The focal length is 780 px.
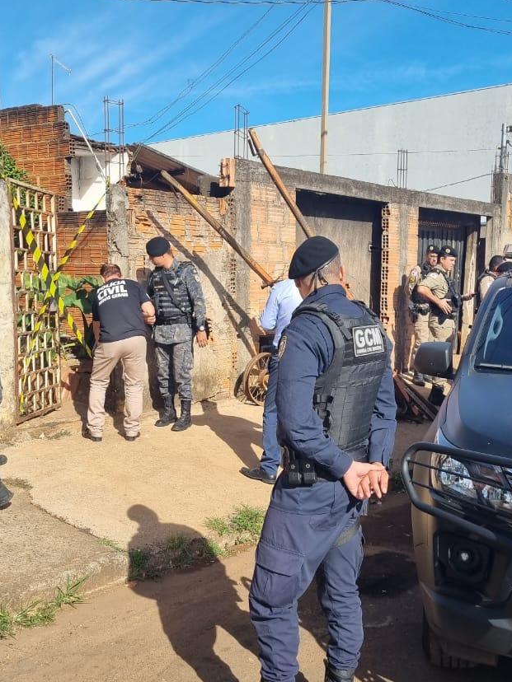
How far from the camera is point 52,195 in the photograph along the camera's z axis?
25.7 feet

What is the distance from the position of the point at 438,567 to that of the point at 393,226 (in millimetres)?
9832

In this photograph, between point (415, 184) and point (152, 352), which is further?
point (415, 184)

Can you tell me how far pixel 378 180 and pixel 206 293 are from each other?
30.3 m

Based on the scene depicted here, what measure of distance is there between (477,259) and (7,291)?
10.2 metres

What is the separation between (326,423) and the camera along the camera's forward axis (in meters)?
2.90

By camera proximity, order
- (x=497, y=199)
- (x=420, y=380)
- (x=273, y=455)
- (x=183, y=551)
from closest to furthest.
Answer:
1. (x=183, y=551)
2. (x=273, y=455)
3. (x=420, y=380)
4. (x=497, y=199)

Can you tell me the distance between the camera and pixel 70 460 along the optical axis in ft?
21.3

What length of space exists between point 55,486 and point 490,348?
3413 mm

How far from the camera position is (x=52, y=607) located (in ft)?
13.5

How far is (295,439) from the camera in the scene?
2767 millimetres

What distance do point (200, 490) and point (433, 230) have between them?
8.90 meters

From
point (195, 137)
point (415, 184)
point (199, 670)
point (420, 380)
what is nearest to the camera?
point (199, 670)

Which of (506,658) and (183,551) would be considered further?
(183,551)

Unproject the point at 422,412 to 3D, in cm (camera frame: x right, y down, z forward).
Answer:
(195, 84, 907)

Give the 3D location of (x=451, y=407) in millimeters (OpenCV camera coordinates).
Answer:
(880, 299, 3478)

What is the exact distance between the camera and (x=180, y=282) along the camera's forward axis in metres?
7.74

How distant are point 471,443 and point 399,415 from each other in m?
6.05

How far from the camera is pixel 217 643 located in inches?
148

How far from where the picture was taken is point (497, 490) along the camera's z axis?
109 inches

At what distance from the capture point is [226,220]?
9606mm

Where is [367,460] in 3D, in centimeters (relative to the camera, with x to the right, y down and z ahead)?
(46, 50, 322)

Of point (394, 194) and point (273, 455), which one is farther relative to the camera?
point (394, 194)
